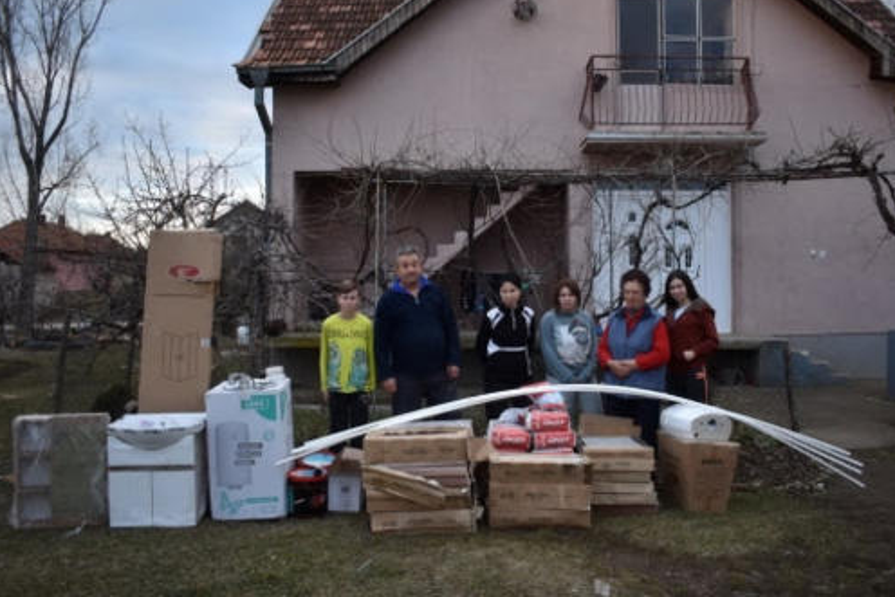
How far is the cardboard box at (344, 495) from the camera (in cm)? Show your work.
Edge pixels: (344, 472), (344, 513)
Real span ~ 28.1 cm
Apparent span = 513 - 472 = 41 px
Focal length ~ 890 px
Depth = focal length * real span / apparent span = 890 * 28.1 / 41 = 610.0 cm
